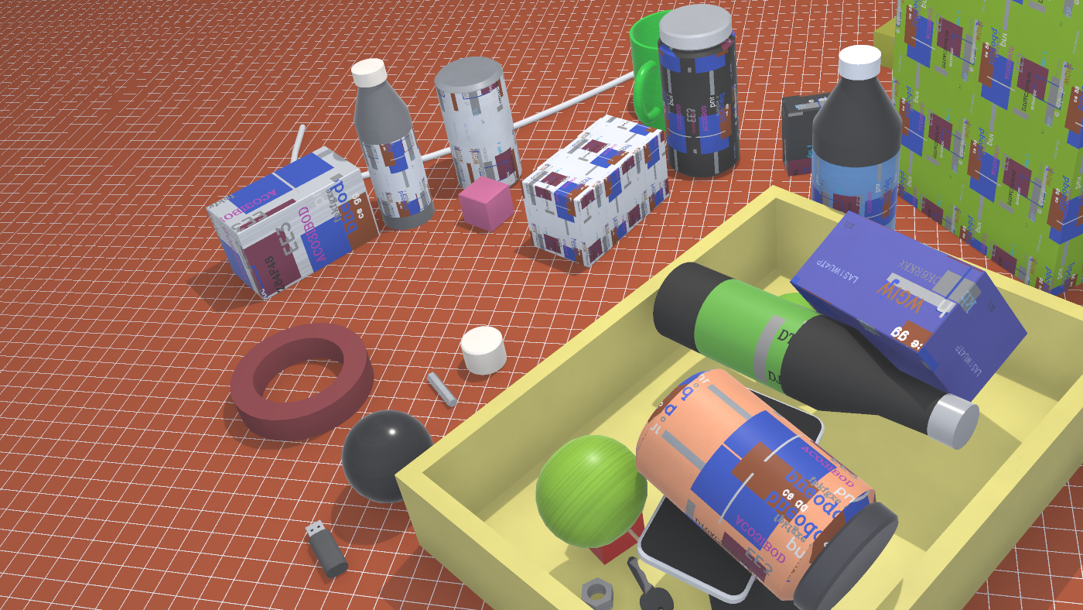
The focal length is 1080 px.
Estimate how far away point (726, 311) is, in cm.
74.4
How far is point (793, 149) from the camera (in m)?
1.00
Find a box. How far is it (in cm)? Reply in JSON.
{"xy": [294, 221], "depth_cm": 98.0}
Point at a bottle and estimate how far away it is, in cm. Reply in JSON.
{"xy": [801, 354], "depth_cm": 70.0}
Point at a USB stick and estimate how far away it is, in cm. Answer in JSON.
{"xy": [326, 550], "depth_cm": 75.0}
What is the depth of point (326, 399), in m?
0.85
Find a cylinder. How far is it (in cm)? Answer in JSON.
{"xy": [483, 350], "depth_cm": 86.1}
